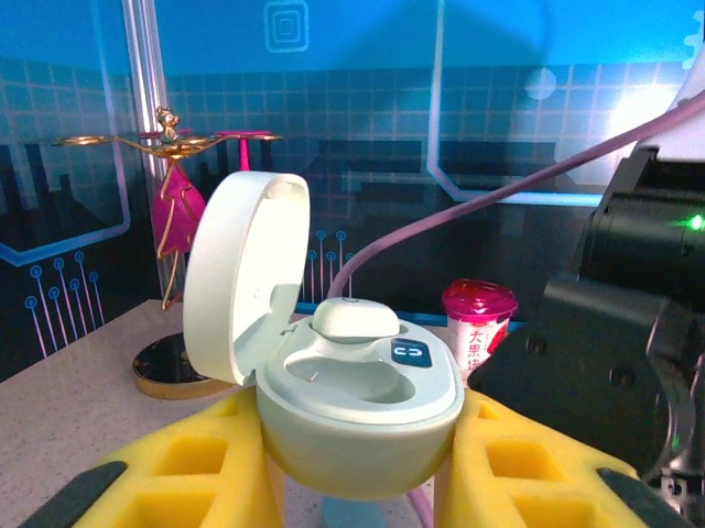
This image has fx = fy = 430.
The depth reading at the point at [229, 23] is 28 in.
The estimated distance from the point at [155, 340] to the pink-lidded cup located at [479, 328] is 19 in.
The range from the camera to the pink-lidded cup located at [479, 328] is 20 in.
